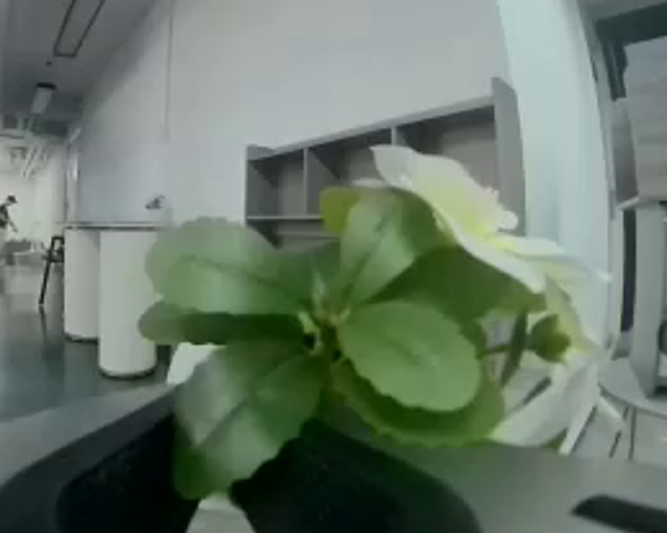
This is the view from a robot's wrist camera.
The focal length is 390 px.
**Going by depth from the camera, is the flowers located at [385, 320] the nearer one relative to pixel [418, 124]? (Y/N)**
Y

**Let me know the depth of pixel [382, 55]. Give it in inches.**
42.0 in

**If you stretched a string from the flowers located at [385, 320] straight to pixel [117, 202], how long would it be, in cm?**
321.0 cm

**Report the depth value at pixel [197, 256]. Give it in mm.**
98 mm

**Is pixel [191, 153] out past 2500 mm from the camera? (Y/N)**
N

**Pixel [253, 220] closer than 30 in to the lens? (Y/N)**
N

